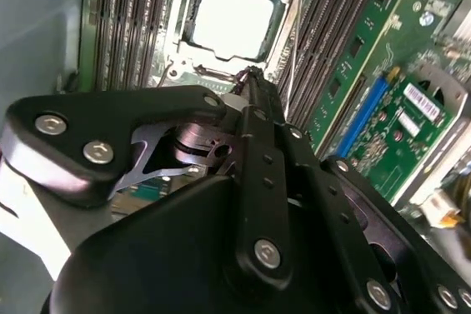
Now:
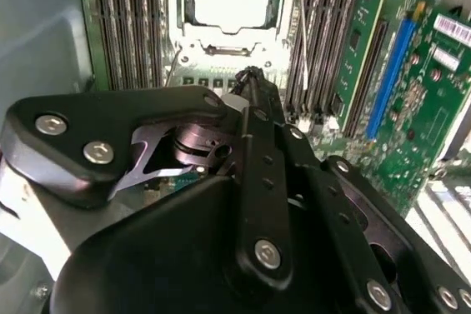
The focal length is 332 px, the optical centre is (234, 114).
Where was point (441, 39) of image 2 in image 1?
[408, 105]
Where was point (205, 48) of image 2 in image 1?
[195, 67]
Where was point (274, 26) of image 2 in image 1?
[264, 60]
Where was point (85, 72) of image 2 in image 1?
[70, 65]
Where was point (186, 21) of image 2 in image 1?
[183, 39]
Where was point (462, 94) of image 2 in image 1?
[416, 159]
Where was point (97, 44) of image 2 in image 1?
[89, 42]
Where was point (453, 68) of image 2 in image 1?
[414, 134]
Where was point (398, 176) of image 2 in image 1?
hidden
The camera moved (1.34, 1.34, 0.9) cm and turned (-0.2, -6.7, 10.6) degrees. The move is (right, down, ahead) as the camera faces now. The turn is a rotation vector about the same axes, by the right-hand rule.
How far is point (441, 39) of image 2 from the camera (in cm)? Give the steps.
In image 1: (408, 105)
Lens distortion: small
Without the rotation = (408, 105) rotated by (0.2, 6.7, -10.6) degrees = (456, 65)
Shift in y = 65 - 39 = 26 px
Pixels from centre = 65 - 114 = -49 px
Depth = (focal length * move down - pixels from centre * move ahead) / shift = (332 * 1.34 - (-49) * 0.9) / 26 = (444.88 - (-44.1)) / 26 = 488.98 / 26 = 18.8 cm
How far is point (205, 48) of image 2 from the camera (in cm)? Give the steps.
In image 1: (195, 67)
Lens distortion: small
Without the rotation = (195, 67) rotated by (0.2, 6.7, -10.6) degrees = (226, 71)
Shift in y = 71 - 48 = 23 px
Pixels from centre = 71 - 114 = -43 px
Depth = (focal length * move down - pixels from centre * move ahead) / shift = (332 * 1.34 - (-43) * 0.9) / 23 = (444.88 - (-38.7)) / 23 = 483.58 / 23 = 21.0 cm
